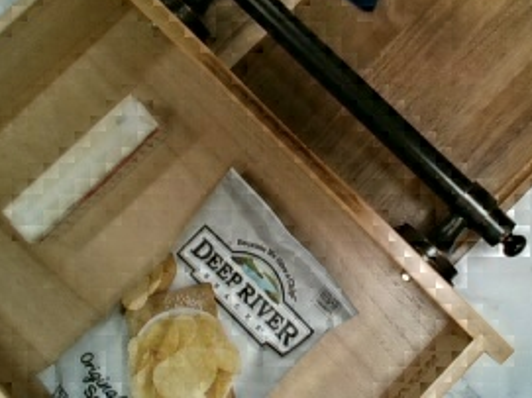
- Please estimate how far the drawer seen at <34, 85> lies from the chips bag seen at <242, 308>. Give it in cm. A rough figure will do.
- 22 centimetres
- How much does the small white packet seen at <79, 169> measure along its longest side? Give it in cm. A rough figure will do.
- 11 centimetres
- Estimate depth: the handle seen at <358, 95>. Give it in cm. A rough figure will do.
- 38 centimetres
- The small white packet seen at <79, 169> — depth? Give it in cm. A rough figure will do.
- 40 centimetres
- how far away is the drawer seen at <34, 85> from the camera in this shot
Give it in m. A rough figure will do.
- 0.43 metres
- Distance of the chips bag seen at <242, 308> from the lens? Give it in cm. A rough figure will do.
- 39 centimetres
